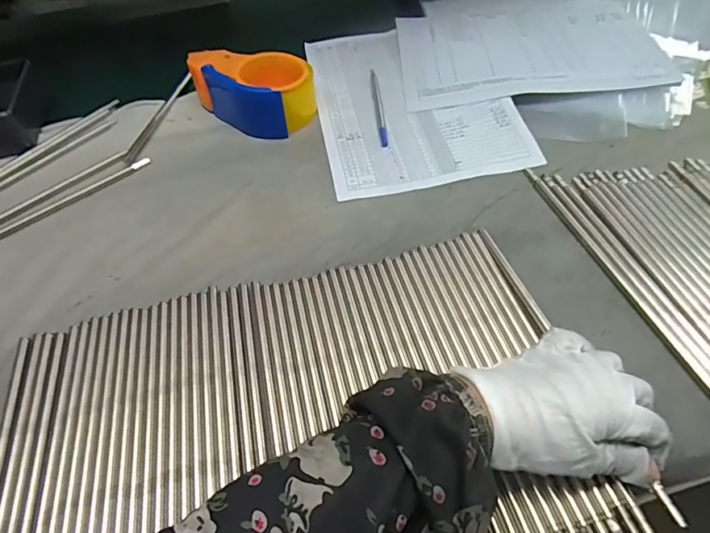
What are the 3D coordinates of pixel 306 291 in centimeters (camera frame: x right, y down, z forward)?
(-4.0, 2.0, 36.5)

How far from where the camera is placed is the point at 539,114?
0.479m

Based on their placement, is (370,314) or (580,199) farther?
(580,199)

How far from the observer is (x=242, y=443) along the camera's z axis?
0.297 meters

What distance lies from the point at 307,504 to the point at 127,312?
0.245 metres

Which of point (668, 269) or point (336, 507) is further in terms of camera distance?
point (668, 269)

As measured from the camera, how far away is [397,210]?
0.421 m

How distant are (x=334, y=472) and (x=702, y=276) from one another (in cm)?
32.3

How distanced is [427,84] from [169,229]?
33.3cm

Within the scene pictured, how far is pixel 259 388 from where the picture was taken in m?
0.318

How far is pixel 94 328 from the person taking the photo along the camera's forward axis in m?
0.363

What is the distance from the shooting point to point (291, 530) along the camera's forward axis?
193 millimetres

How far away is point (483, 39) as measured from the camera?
0.567 metres

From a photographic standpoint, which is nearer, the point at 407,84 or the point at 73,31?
the point at 407,84

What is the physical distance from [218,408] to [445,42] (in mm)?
510

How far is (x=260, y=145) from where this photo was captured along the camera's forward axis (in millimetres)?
498

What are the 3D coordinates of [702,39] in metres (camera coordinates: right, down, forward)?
(0.431, -0.281, 0.557)

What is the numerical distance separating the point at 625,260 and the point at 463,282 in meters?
0.133

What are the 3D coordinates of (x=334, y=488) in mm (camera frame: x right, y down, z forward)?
(-9, 102, 206)

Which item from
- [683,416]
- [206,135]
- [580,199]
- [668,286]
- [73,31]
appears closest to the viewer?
[683,416]

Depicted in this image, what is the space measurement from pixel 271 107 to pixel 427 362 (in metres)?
0.318

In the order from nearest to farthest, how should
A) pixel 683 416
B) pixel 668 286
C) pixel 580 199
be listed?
pixel 683 416 < pixel 668 286 < pixel 580 199

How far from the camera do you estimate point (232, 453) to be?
293mm
